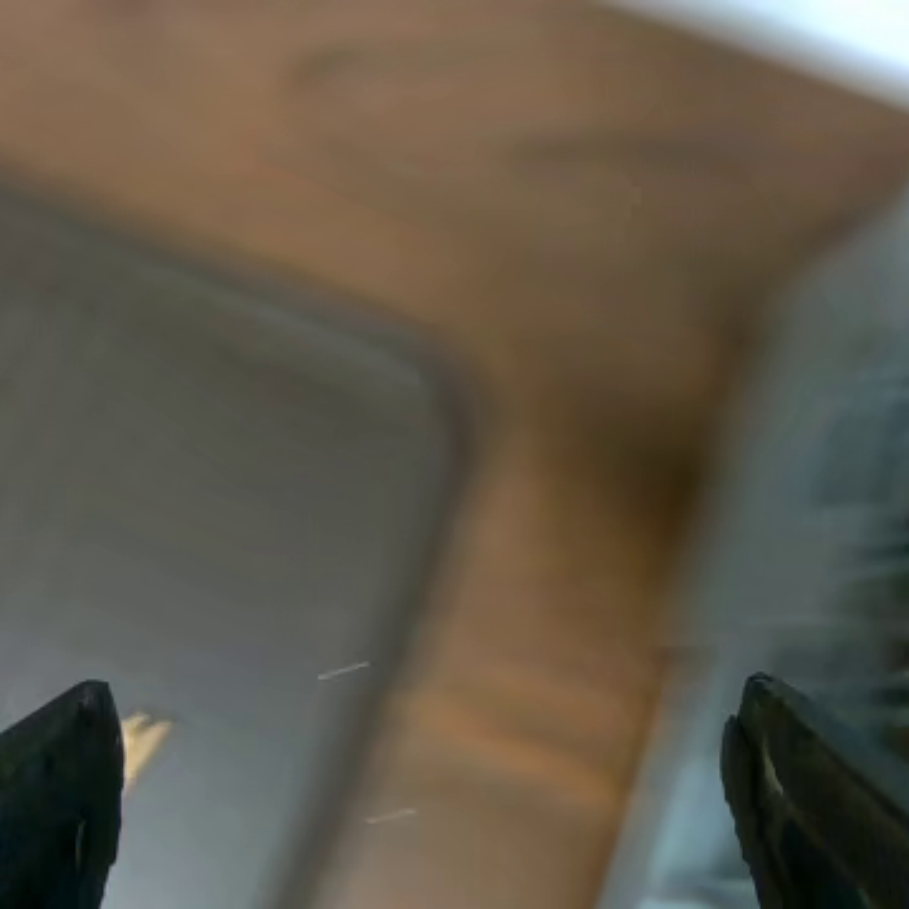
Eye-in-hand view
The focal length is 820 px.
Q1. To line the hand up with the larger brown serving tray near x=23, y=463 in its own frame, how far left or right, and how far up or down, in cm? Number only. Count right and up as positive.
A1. [-14.0, -5.5]

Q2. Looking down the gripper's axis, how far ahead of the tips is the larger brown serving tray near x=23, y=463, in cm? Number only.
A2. 19.2

